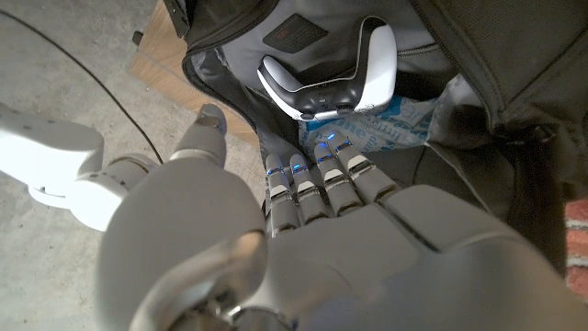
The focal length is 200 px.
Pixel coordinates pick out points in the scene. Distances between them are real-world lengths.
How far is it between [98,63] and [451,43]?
2.917 feet

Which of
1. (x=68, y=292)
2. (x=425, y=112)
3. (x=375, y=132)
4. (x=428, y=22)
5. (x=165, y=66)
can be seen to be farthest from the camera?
(x=68, y=292)

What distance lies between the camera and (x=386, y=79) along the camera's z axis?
19.9cm

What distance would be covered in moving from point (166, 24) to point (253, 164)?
2.103 feet

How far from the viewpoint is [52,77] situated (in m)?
0.603

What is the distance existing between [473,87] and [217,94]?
264 millimetres

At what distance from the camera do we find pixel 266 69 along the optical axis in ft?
0.811

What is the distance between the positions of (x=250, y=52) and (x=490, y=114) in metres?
0.229

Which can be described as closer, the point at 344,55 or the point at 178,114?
the point at 344,55

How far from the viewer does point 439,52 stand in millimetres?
184

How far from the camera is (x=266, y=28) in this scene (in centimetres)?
19.9

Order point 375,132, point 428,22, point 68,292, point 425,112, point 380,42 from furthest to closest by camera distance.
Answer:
point 68,292 → point 375,132 → point 425,112 → point 380,42 → point 428,22

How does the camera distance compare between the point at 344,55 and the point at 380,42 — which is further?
the point at 344,55

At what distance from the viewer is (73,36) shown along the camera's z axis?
603 mm

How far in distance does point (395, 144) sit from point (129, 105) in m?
0.804

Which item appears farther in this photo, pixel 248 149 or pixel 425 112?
pixel 248 149

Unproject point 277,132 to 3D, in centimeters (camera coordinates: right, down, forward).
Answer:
(-1.9, -5.7, 33.3)

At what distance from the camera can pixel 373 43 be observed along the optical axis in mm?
177

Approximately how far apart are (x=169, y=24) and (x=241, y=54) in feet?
0.726

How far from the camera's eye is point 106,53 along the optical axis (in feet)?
2.096

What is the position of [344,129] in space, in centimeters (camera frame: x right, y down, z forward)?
(8.7, -6.0, 32.2)

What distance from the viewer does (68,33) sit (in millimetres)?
598

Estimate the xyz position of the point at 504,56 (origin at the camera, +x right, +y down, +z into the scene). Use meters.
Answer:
(0.123, -0.059, 0.116)
